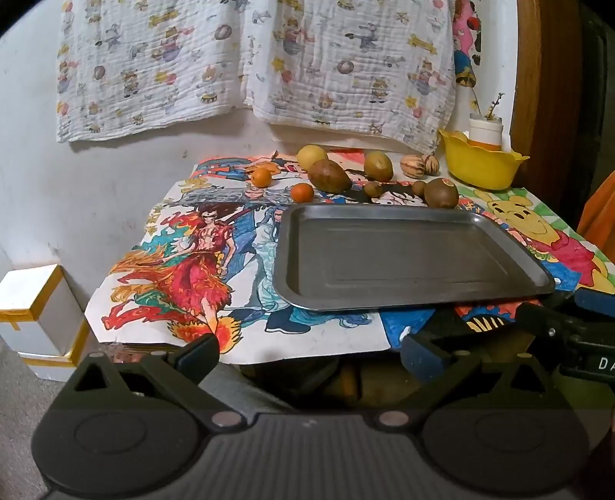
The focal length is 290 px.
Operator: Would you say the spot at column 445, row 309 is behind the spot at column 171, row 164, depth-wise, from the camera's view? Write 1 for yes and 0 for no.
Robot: 0
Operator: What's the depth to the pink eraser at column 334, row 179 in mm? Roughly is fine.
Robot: not in frame
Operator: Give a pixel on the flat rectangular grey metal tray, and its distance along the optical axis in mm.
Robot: column 404, row 258, 300 millimetres
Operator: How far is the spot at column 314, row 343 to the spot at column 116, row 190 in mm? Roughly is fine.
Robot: 685
